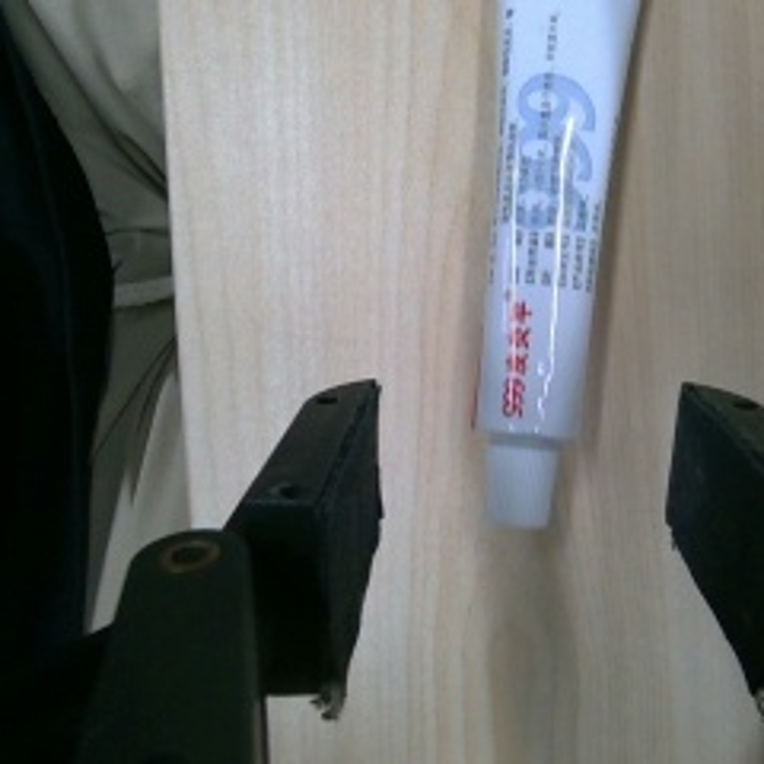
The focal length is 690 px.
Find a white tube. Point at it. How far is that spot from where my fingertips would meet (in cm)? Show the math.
Where the fingertips would meet: at (512, 422), depth ≈ 11.2 cm
White tube: at (565, 39), depth ≈ 13.9 cm
Forward = object depth - fingertip depth = 13.9 - 11.2 = 2.7 cm
Right of the fingertips ≈ 1.3 cm
Down from the fingertips ≈ -7.5 cm
Total distance = √(forward² + right² + down²) = √(2.7² + 1.3² + (-7.5)²) = 8.1 cm
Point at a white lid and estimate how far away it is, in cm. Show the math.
Position in the image: (520, 456)
Opposite edges: (522, 440), (522, 526)
Span in the image = 526 - 440 = 86 px
True span ≈ 1.7 cm
Distance from the camera = focal length · true span / span in the image = 690 · 1.7 / 86 = 13.6 cm
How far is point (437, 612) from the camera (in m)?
0.15
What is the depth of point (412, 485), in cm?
15.5
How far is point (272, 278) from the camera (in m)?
0.16
